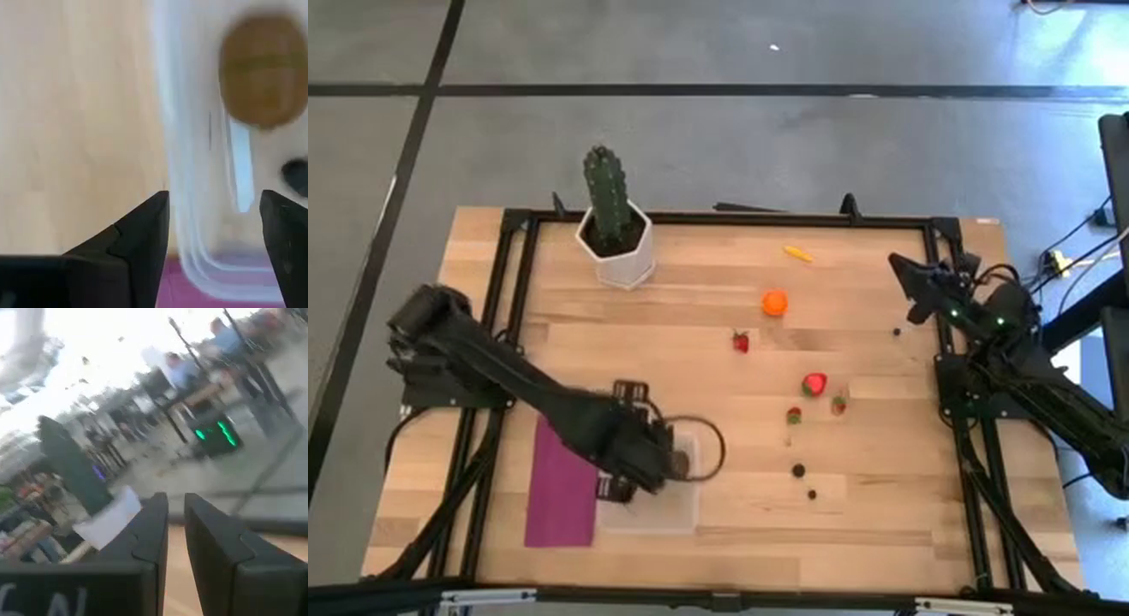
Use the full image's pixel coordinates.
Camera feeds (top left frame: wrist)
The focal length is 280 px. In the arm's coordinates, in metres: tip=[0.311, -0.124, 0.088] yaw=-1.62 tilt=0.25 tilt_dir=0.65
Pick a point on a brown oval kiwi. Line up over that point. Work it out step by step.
Brown oval kiwi: at (264, 69)
Spot straight below the gripper: (219, 163)
Gap right in the image: about 0.024 m
Gap up in the image: about 0.057 m
Image right, in the arm's axes = (cos(yaw), sin(yaw)) = (cos(-1.62), sin(-1.62)) = (-0.049, -0.999)
Image up, in the arm's axes = (-sin(yaw), cos(yaw)) = (0.999, -0.049)
Move = gap right * image right + gap up * image up = 0.024 * (-0.049, -0.999) + 0.057 * (0.999, -0.049) = (0.056, -0.027) m
Target = tip + move = (0.311, -0.124) + (0.056, -0.027) = (0.367, -0.151) m
Distance to move = sqrt(0.056^2 + (-0.027)^2) = 0.062 m
Lined up to begin with (within 0.02 m)? 0.062 >= 0.02, so no
